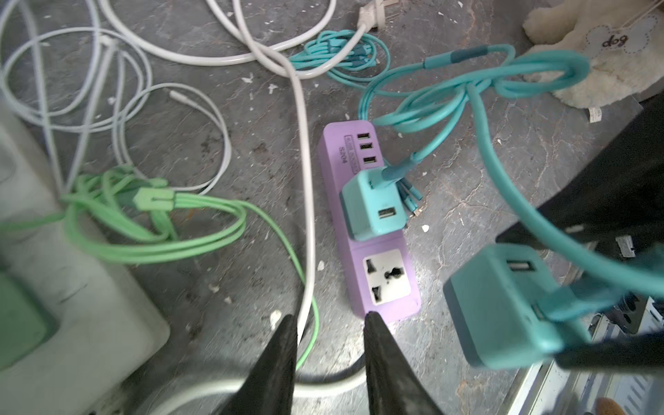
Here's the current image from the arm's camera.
Prompt: Compute the x-y correction (tool frame, no approach) needed to point the gripper at the teal charger block at pixel (492, 291). Round it.
Response: It needs 7 centimeters to the right and 1 centimeter up.

Prompt: what's the side-to-side gap from the fingers to the purple power strip
Round it.
Response: Probably 4 centimeters to the right.

Prompt: gripper pushed 20 centimeters where it points... still short of the purple power strip? Write 1 for yes and 0 for no.
Response: 0

Prompt: What is the distance between the camera and the teal charger block at pixel (492, 291)? Round it.
Response: Roughly 10 centimeters.

